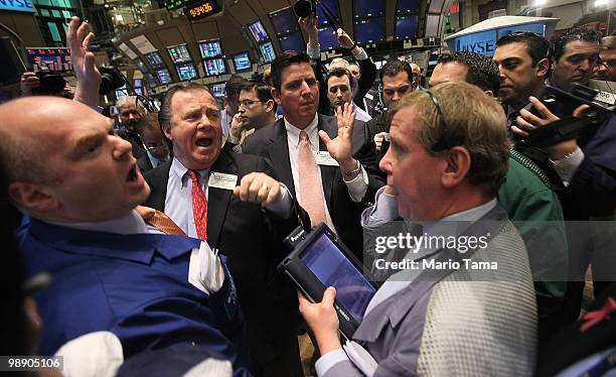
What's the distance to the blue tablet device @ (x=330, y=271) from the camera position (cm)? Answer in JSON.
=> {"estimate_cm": 89.7}
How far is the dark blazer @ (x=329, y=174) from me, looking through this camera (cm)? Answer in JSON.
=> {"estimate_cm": 141.0}
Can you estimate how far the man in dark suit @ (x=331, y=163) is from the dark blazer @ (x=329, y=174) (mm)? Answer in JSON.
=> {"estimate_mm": 41}
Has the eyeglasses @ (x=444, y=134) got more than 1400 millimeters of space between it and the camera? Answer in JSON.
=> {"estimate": false}
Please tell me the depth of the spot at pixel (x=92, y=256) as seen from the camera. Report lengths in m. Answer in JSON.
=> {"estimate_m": 0.693}
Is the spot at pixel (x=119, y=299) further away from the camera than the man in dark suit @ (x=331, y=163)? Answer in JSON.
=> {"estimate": false}
